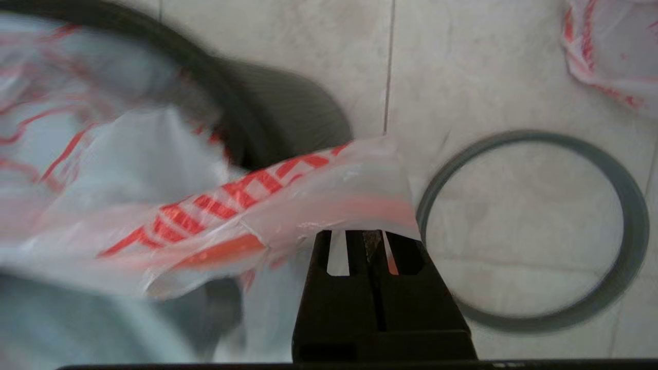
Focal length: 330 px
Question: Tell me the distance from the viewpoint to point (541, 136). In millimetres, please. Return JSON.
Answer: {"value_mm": 388}

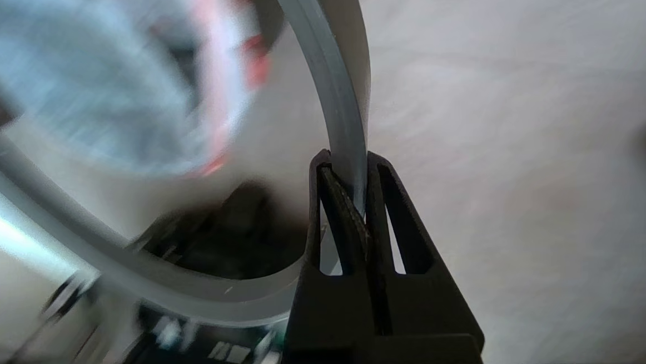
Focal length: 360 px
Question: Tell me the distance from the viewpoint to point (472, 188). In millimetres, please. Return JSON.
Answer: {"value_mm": 648}

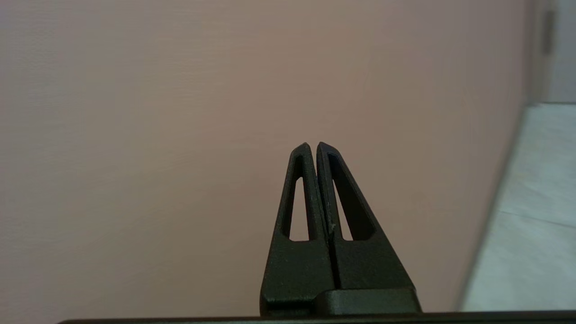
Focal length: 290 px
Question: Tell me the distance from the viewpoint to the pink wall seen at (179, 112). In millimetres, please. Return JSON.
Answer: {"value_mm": 221}

